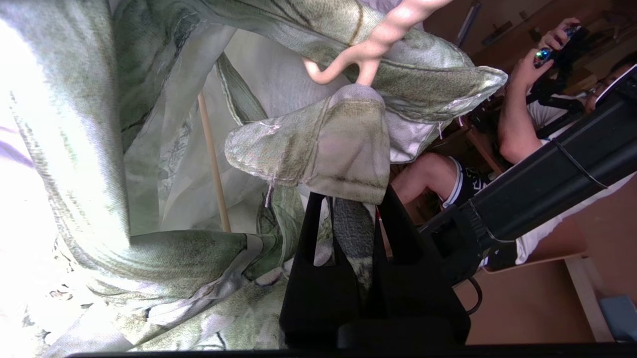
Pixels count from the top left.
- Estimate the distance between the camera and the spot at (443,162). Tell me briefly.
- Approximately 1.26 meters.
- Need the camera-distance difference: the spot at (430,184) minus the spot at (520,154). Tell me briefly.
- 0.34 meters behind.
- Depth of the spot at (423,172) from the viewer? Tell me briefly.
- Somewhere near 1.30 meters.
